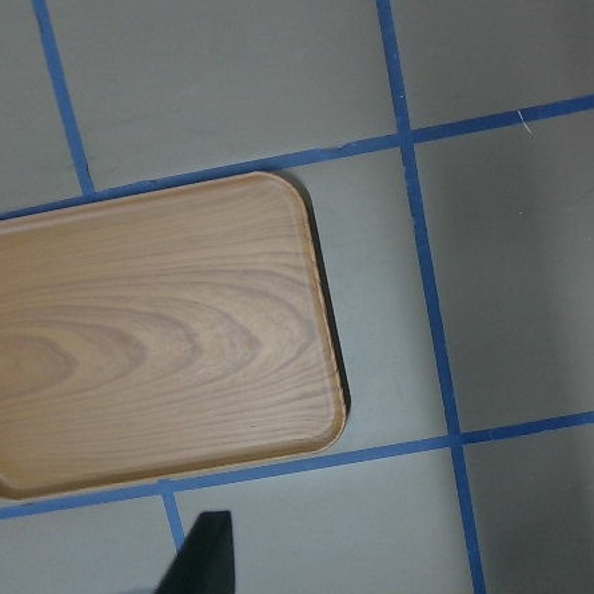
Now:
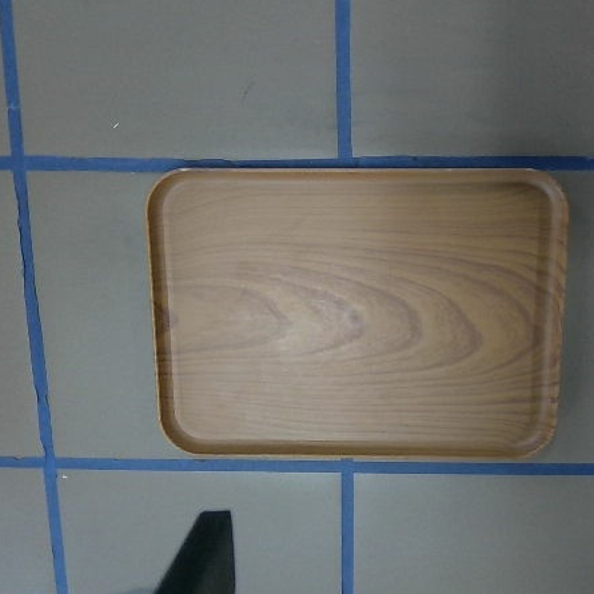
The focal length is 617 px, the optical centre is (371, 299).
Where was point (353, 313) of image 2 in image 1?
[131, 339]
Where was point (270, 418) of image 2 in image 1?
[80, 453]
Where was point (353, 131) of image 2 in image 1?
[90, 167]
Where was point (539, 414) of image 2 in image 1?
[330, 405]
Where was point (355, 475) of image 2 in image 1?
[175, 494]
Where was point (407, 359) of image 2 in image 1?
[194, 375]
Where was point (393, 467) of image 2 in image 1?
[208, 481]
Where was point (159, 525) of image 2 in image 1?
[6, 572]
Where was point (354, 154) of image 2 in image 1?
[96, 188]
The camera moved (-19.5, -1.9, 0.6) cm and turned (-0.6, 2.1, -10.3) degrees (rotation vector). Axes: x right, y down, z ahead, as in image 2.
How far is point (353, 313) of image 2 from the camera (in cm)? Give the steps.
In image 1: (131, 339)
Lens distortion: small
Without the rotation = (131, 339) rotated by (0.6, -2.1, 10.3) degrees = (102, 287)
Disparity in x = 102 - 353 = -251 px
Pixels from centre = 102 - 371 = -269 px
Depth = (focal length * move right - pixels from centre * move ahead) / disparity = (617 * (-19.5) - (-269) * 0.6) / (-251) = (-12031.5 - (-161.4)) / (-251) = -11870.1 / (-251) = 47.3 cm
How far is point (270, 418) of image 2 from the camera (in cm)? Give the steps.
In image 1: (80, 453)
Lens distortion: small
Without the rotation = (80, 453) rotated by (0.6, -2.1, 10.3) degrees = (30, 392)
Disparity in x = 30 - 270 = -240 px
Pixels from centre = 30 - 371 = -341 px
Depth = (focal length * move right - pixels from centre * move ahead) / disparity = (617 * (-19.5) - (-341) * 0.6) / (-240) = (-12031.5 - (-204.6)) / (-240) = -11826.9 / (-240) = 49.3 cm
